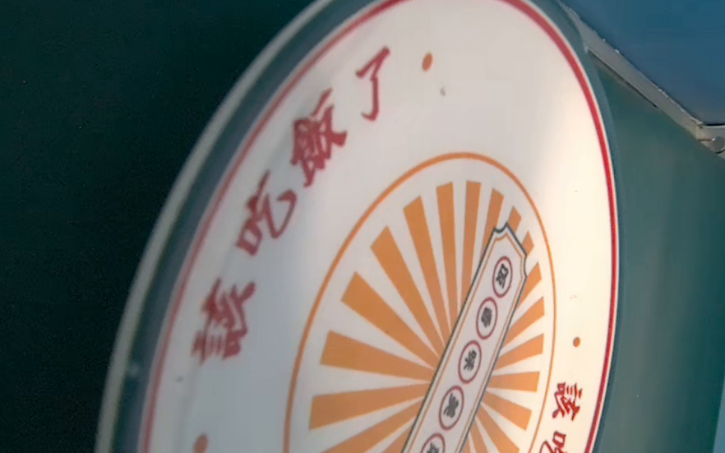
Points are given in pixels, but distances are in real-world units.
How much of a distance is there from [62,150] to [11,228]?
0.011 metres

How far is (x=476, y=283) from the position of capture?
14.1 cm

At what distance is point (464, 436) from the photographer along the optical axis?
5.76 inches

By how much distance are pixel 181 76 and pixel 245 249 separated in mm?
37

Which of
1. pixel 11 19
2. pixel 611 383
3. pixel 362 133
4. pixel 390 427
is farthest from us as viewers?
pixel 611 383

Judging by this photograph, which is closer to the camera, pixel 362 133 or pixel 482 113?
pixel 362 133

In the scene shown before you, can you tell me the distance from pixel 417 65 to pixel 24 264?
0.226 ft

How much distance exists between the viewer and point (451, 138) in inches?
4.79

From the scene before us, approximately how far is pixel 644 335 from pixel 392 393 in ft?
0.647

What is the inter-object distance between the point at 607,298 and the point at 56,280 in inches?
6.93

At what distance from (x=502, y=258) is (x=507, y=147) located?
2.9 centimetres

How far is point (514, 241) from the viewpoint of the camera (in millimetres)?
151

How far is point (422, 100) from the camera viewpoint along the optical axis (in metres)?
0.110

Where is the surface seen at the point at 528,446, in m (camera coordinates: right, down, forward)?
(0.054, 0.067, 0.172)

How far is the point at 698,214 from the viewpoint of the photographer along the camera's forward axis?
30.9 cm

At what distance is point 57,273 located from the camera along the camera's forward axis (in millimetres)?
82

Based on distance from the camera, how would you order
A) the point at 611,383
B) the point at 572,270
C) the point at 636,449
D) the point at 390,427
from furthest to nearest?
the point at 636,449 → the point at 611,383 → the point at 572,270 → the point at 390,427

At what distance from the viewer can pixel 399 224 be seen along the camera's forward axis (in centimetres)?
11.4

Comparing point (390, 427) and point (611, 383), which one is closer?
point (390, 427)

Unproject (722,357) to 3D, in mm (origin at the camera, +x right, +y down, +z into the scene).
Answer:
(286, 97, 404)

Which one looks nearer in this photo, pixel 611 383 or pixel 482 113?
pixel 482 113

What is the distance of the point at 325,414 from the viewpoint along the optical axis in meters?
0.102

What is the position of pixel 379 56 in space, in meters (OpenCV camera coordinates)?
(0.003, -0.026, 0.093)
